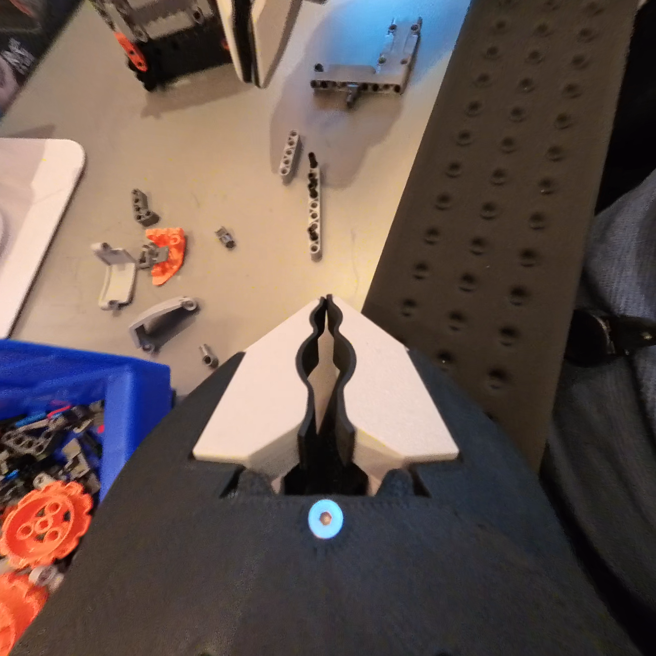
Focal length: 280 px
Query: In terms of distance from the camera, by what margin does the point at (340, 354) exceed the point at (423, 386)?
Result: roughly 24 mm
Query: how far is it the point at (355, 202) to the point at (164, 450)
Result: roughly 178 mm
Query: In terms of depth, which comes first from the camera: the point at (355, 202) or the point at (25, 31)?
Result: the point at (355, 202)
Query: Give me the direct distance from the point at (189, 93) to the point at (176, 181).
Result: roughly 91 mm
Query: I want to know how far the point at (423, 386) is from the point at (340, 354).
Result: roughly 34 mm
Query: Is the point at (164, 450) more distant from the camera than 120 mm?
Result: no
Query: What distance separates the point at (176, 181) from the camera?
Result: roughly 221 mm
